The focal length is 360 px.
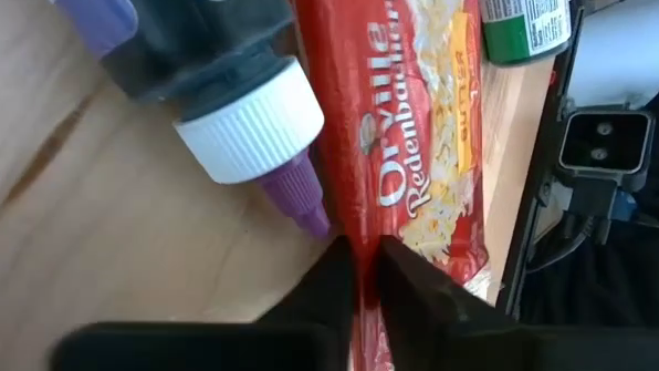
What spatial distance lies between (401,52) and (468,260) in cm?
9.1

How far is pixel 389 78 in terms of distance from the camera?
0.333ft

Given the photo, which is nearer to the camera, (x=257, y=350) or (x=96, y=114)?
(x=257, y=350)

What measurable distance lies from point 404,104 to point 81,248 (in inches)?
3.49

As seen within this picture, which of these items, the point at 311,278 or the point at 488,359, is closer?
the point at 488,359

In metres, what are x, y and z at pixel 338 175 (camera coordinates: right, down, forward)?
(0.002, -0.003, 0.093)

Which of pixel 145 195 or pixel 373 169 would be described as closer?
pixel 145 195

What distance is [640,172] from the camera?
241 mm

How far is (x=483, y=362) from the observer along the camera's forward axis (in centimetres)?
4.4

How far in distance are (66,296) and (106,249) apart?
0.01m

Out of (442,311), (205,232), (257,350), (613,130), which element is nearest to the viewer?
(257,350)

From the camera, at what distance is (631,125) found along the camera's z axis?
24.9 centimetres

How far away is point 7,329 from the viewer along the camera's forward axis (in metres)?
0.06

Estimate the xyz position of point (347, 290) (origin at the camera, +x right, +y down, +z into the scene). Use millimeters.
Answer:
(4, 22, 75)

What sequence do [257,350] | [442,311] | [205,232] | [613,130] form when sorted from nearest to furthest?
[257,350] < [442,311] < [205,232] < [613,130]

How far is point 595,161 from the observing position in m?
0.26

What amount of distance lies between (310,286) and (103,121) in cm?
5.2

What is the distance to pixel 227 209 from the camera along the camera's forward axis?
89 mm

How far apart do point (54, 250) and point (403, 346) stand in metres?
0.07

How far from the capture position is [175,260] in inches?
3.22

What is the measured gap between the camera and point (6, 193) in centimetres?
6.1

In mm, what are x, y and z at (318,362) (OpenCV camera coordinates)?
(-1, 18, 36)
